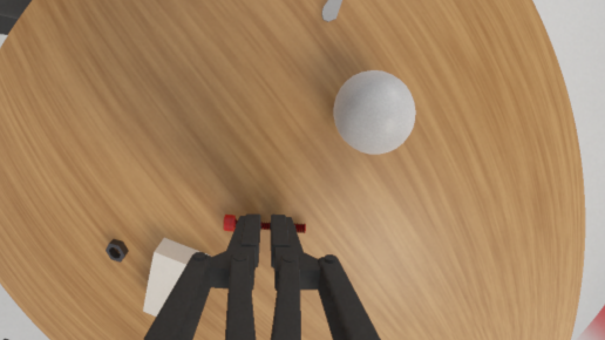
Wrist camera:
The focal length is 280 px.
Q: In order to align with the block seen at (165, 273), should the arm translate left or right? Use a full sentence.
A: To center on the block seen at (165, 273), the arm must translate left.
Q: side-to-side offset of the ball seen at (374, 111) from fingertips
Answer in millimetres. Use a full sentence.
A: The side-to-side move that centers the gripper on the ball seen at (374, 111) is 43 mm right.
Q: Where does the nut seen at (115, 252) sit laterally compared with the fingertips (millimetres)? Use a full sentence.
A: Measured left/right from the fingertips, the nut seen at (115, 252) sits 98 mm left.
